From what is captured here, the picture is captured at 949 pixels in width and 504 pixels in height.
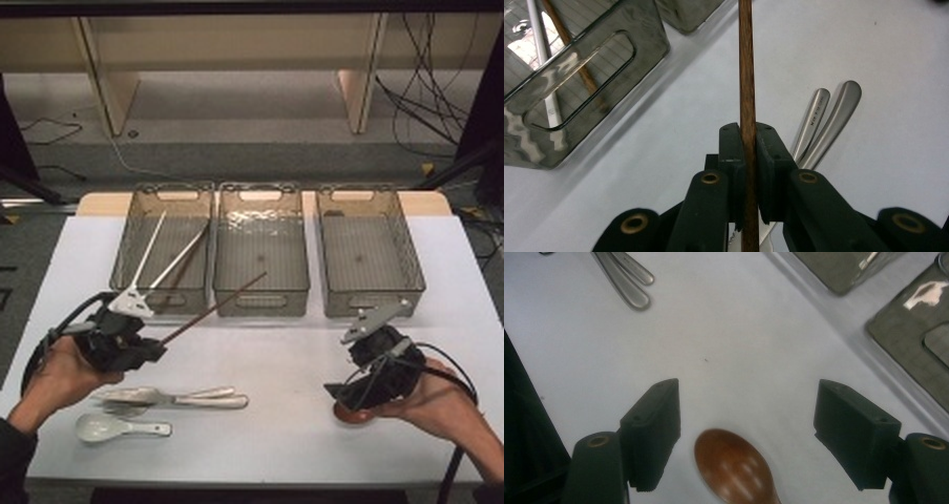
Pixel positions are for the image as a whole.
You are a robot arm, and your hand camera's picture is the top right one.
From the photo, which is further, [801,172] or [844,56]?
[844,56]

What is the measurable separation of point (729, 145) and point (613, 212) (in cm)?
13.7

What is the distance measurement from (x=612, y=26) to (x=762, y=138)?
121 millimetres

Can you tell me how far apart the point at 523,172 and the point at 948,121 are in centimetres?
35.8

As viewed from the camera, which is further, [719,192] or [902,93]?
[902,93]

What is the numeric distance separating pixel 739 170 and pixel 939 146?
8.13 inches

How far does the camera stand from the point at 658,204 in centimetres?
17.6

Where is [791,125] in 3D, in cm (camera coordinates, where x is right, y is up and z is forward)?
(5.6, 0.1, 19.5)

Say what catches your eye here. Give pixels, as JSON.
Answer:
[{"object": "straight brown rod", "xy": [745, 79]}]

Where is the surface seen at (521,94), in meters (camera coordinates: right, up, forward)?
(-0.111, 0.017, 0.122)

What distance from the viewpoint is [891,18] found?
0.741 feet

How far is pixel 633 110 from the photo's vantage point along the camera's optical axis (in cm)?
19.8

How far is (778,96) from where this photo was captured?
0.202 meters

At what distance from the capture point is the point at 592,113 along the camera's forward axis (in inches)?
6.95

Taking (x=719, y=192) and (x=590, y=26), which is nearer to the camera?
(x=719, y=192)

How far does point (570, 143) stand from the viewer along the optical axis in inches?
7.01

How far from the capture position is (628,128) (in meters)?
0.194

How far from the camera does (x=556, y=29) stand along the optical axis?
0.213 meters
